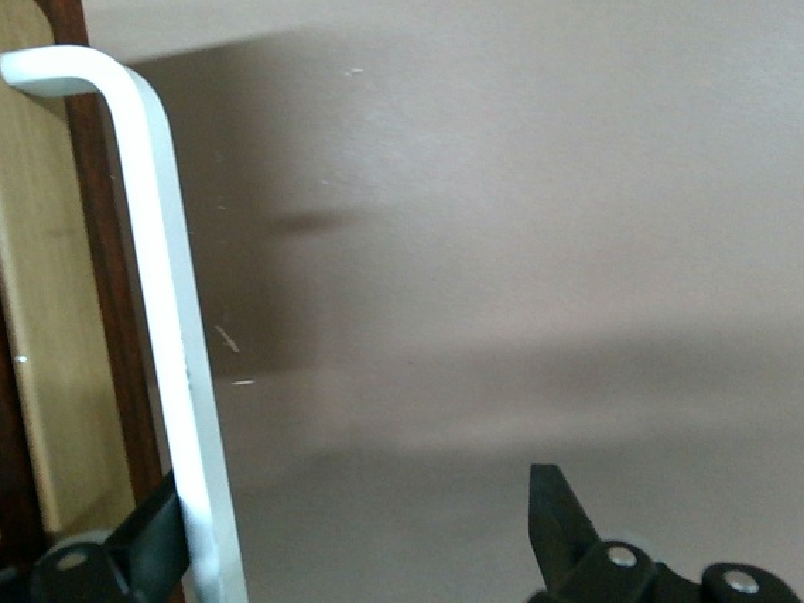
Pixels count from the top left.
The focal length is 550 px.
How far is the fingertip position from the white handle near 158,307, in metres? The distance from the fingertips to the white handle near 158,307 is 0.080 metres.
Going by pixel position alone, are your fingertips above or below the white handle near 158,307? In the photo, the fingertips are below the white handle near 158,307.
